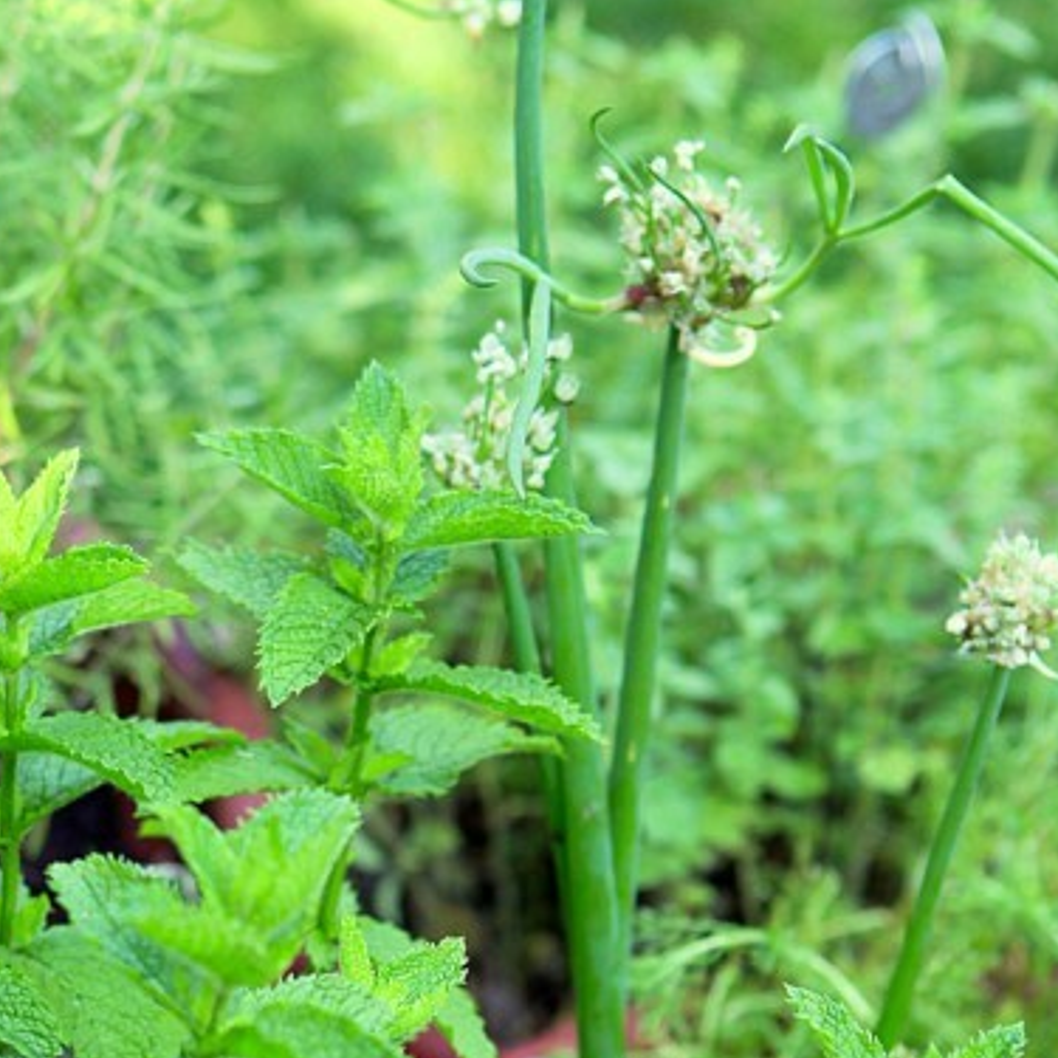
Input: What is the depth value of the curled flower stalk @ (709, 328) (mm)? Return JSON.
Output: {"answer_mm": 885}
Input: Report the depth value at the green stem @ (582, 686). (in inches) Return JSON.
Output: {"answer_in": 35.9}
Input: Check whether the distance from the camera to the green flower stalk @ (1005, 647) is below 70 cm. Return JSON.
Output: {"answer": false}
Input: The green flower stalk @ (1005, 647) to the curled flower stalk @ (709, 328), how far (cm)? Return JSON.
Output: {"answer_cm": 10.5}
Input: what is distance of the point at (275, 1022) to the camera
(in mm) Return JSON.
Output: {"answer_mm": 708}
